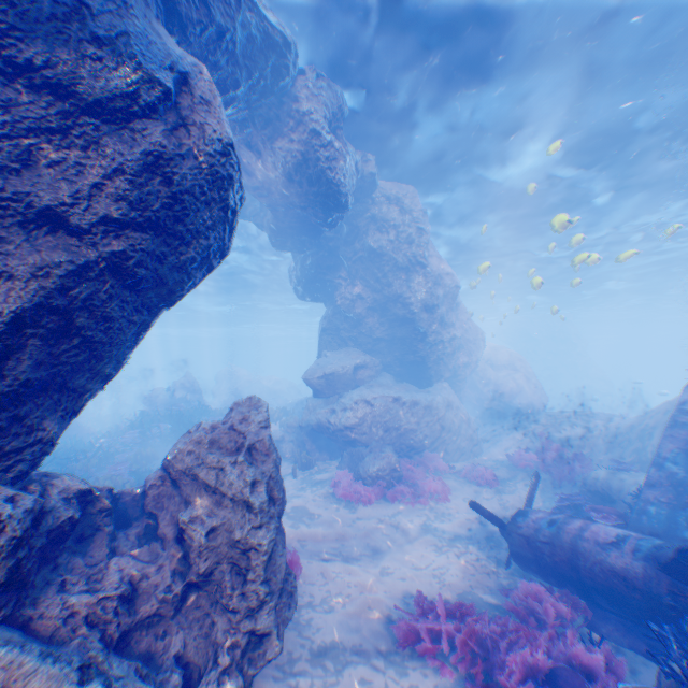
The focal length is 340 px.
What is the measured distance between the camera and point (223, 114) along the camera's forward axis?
5320mm

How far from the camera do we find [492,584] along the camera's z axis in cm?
783

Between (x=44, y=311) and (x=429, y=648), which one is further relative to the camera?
(x=429, y=648)

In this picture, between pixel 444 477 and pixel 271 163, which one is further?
pixel 444 477

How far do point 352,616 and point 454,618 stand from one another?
6.44 ft

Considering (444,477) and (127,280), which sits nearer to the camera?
(127,280)

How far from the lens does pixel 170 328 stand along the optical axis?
5825 centimetres

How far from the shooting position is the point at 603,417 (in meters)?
17.4

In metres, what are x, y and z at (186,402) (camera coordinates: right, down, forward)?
(-10.74, 4.00, 23.47)

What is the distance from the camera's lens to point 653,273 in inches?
1168

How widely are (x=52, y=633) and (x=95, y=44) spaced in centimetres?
652

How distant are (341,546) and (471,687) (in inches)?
175

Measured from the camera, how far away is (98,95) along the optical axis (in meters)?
3.99

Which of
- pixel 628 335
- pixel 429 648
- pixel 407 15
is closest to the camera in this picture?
pixel 429 648

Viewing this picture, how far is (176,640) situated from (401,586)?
16.2ft

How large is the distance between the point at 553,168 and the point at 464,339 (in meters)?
9.11

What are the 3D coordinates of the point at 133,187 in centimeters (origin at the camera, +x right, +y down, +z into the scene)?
(-263, -196, 430)

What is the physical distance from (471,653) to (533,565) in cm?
261

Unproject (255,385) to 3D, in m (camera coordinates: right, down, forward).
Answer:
(-8.74, 4.08, 33.91)

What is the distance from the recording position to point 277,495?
19.3 ft

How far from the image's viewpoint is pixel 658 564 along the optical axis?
18.5 feet

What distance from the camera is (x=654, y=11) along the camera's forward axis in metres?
8.38

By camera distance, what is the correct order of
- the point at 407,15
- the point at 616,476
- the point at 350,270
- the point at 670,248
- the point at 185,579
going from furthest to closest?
the point at 670,248 → the point at 350,270 → the point at 616,476 → the point at 407,15 → the point at 185,579
